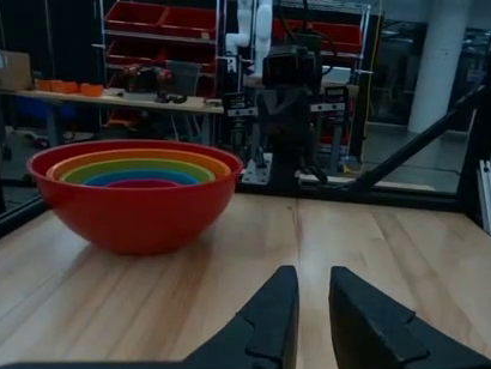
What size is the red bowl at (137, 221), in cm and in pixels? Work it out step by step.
Physical span ≈ 20.6 cm
Edges: (43, 197), (230, 197)
Span in pixels = 230 - 43 = 187 px
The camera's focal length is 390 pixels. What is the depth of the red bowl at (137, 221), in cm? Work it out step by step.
Distance = focal length * physical span / span in pixels = 390 * 20.6 / 187 = 43.0 cm
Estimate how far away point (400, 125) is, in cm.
505.5
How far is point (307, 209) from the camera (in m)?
0.705
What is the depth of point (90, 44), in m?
3.902
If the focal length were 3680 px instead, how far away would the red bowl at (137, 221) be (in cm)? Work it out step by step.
Distance = focal length * physical span / span in pixels = 3680 * 20.6 / 187 = 405.4 cm
